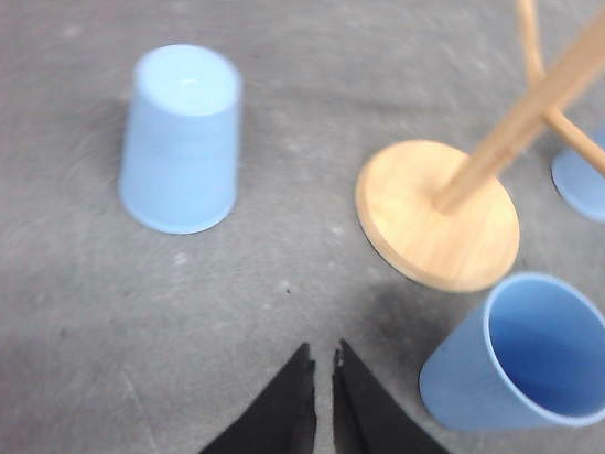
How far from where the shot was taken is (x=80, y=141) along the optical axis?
1.286 ft

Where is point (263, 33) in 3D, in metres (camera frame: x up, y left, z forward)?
(0.193, 0.038, 0.509)

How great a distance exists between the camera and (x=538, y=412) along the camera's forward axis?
0.803 ft

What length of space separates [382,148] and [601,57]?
223 mm

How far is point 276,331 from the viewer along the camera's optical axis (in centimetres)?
34.9

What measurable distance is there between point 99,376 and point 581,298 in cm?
29.0

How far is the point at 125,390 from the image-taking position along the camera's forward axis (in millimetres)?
306

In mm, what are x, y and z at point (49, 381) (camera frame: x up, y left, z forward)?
(-91, 148, 299)

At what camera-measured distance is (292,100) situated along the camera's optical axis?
471 millimetres

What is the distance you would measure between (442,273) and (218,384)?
19.1cm

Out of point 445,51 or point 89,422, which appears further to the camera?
point 445,51

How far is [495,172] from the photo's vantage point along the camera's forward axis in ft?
1.230

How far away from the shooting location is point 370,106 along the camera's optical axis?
49.3 cm

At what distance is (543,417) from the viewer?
0.245 meters

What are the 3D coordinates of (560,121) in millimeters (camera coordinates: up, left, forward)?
(64, -157, 302)

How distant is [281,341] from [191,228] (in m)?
0.105

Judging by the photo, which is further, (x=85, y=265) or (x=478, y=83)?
(x=478, y=83)

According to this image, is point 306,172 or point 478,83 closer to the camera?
point 306,172

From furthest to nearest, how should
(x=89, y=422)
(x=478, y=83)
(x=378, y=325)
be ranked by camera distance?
1. (x=478, y=83)
2. (x=378, y=325)
3. (x=89, y=422)

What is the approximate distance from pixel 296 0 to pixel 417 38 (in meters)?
0.140

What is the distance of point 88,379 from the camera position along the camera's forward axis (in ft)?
0.999

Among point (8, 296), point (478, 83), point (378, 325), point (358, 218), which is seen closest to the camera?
point (8, 296)

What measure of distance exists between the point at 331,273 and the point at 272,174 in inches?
3.92
